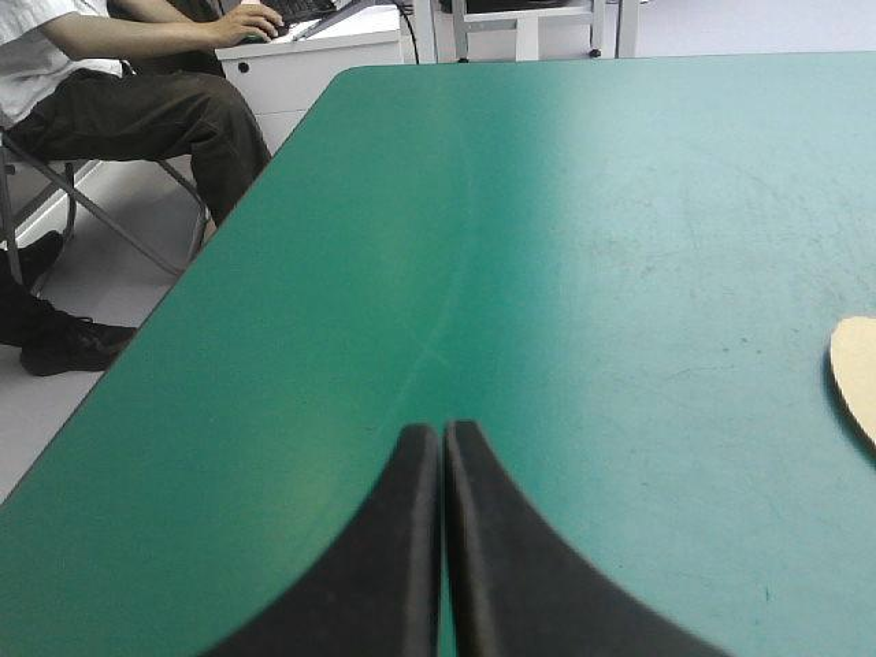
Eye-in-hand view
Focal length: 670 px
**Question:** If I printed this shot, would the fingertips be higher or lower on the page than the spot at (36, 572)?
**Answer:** Higher.

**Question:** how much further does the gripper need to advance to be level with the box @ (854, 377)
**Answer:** Approximately 8.1in.

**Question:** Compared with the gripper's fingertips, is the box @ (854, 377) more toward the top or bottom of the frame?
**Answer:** Top.

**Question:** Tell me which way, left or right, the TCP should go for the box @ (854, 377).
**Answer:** Right.

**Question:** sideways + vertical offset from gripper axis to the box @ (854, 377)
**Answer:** 8.4in to the right; 3.5in down.

